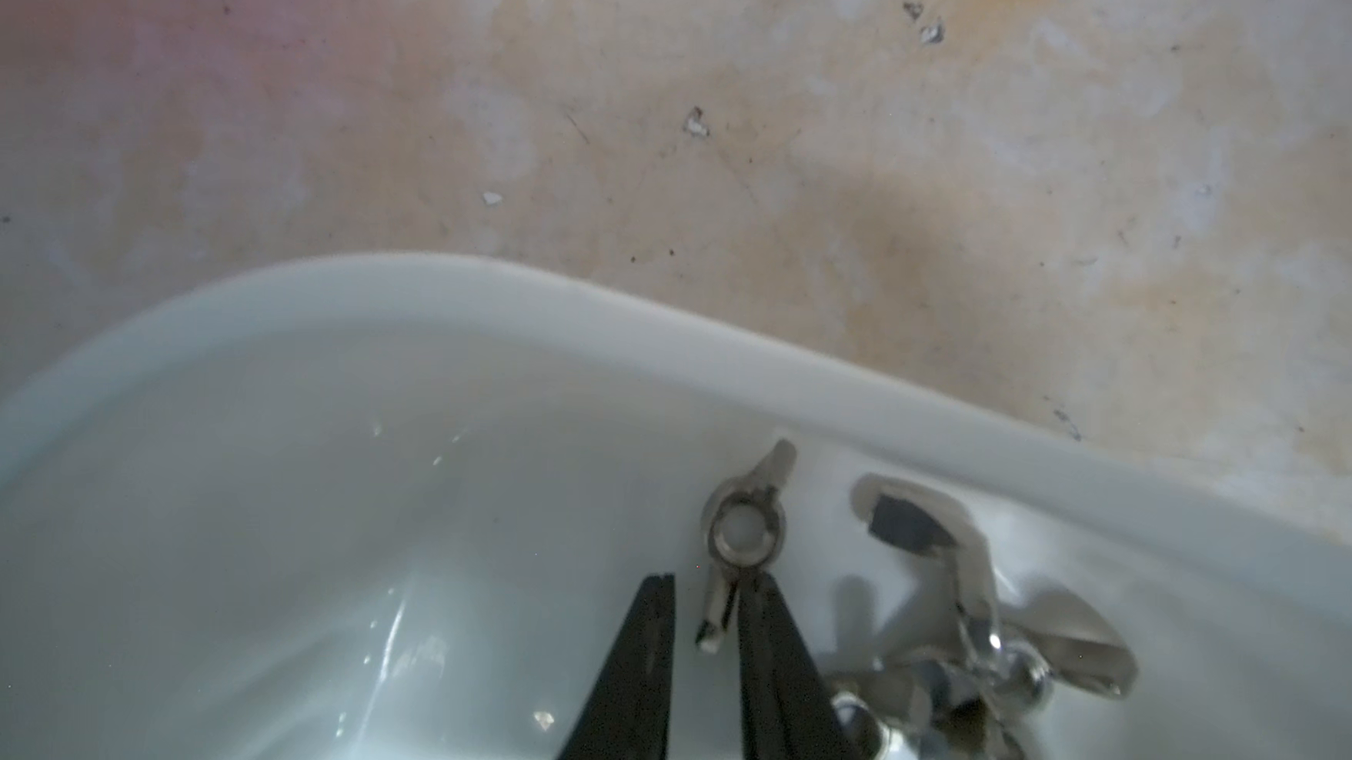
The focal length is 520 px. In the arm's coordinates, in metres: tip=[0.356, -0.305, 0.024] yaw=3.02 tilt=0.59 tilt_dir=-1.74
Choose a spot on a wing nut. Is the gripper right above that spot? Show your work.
Wing nut: at (739, 533)
Where the gripper would land: (720, 598)
Gap right in the picture ~ 0.004 m
Gap up in the picture ~ 0.010 m
Picture right, in the arm's axes = (cos(yaw), sin(yaw)) = (cos(3.02), sin(3.02)) = (-0.993, 0.121)
Picture up, in the arm's axes = (-sin(yaw), cos(yaw)) = (-0.121, -0.993)
Move = gap right * picture right + gap up * picture up = 0.004 * (-0.993, 0.121) + 0.010 * (-0.121, -0.993) = (-0.005, -0.009) m
Target = tip + move = (0.356, -0.305) + (-0.005, -0.009) = (0.351, -0.314) m
Length of the move = sqrt((-0.005)**2 + (-0.009)**2) = 0.010 m
Lined up (within 0.02 m)? 0.010 < 0.02, so yes
